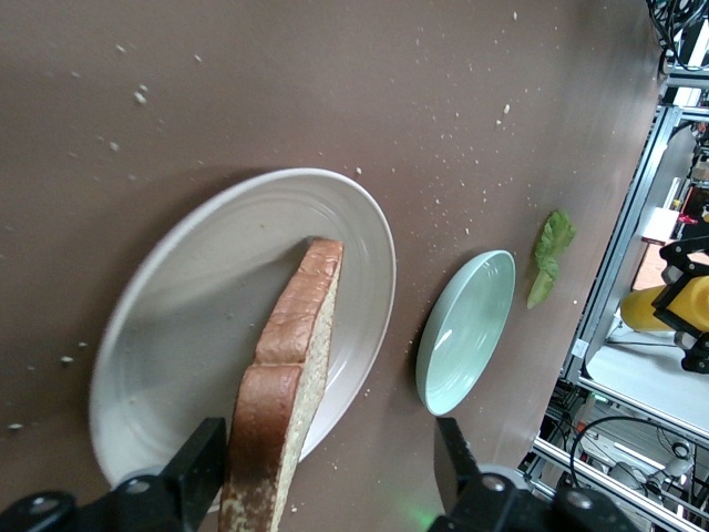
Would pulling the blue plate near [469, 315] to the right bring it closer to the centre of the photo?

No.

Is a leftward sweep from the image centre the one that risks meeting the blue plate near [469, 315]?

No.

